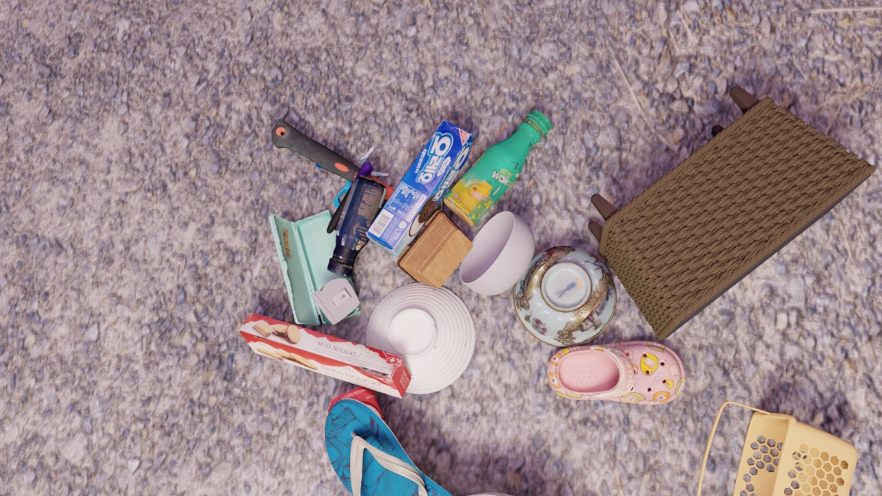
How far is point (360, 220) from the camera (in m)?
0.977
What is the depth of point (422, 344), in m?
0.941
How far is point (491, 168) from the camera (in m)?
0.986
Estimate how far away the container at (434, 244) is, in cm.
99.4
